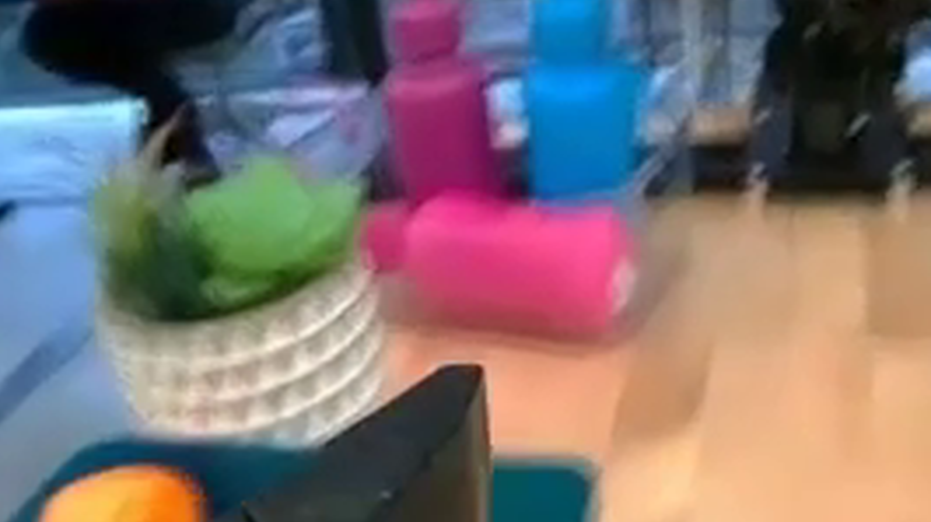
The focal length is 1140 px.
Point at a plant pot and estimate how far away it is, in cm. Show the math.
Location: (267, 376)
Endpoints: (125, 384), (384, 345)
Span in the image = sqrt((384 - 125)**2 + (384 - 345)**2) = 262 px
Real span ~ 12.1 cm
Depth = focal length * real span / span in the image = 1140 * 12.1 / 262 = 52.6 cm
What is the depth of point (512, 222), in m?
0.673
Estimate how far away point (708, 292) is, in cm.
64.5
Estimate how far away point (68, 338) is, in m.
2.200
